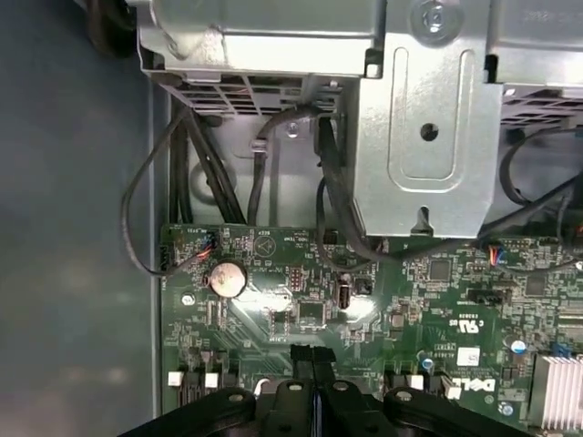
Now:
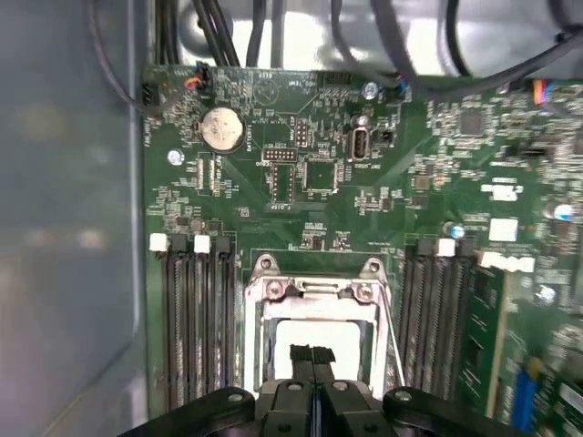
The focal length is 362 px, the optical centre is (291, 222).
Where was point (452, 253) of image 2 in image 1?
[421, 387]
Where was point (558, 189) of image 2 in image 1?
[515, 323]
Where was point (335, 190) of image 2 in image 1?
[324, 326]
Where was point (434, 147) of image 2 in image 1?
[409, 290]
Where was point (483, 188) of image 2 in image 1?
[450, 322]
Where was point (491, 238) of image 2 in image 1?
[458, 363]
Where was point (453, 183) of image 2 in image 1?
[424, 319]
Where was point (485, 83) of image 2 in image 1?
[450, 243]
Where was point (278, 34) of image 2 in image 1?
[275, 187]
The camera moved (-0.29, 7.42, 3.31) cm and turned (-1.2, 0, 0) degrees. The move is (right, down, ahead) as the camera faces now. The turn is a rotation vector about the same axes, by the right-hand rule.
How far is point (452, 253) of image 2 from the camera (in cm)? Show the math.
Same point in image 1: (421, 387)
Lens distortion: small
With the camera's turn undone = (421, 387) rotated by (1.2, 0, 0) degrees = (420, 378)
Disparity in y = 378 - 253 = 125 px
Pixels from centre = 378 - 222 = 156 px
Depth = (focal length * move down - pixels from centre * move ahead) / disparity = (362 * 7.42 - 156 * 3.31) / 125 = (2686.04 - 516.36) / 125 = 2169.68 / 125 = 17.4 cm
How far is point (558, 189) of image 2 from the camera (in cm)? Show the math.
Same point in image 1: (515, 323)
Lens distortion: small
With the camera's turn undone = (515, 323) rotated by (1.2, 0, 0) degrees = (514, 315)
Disparity in y = 315 - 189 = 126 px
Pixels from centre = 315 - 222 = 93 px
Depth = (focal length * move down - pixels from centre * move ahead) / disparity = (362 * 7.42 - 93 * 3.31) / 126 = (2686.04 - 307.83) / 126 = 2378.21 / 126 = 18.9 cm
